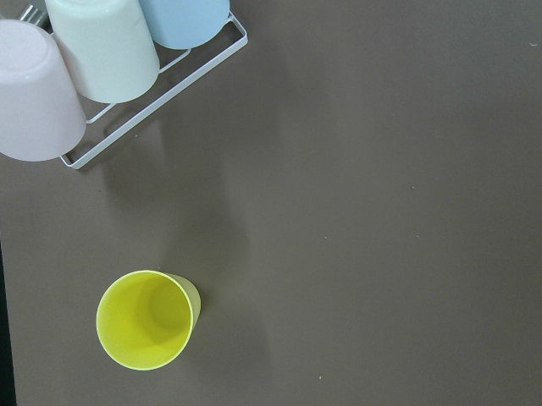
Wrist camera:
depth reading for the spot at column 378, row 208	0.394 meters.
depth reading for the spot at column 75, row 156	0.407 meters.
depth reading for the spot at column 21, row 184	0.405 meters.
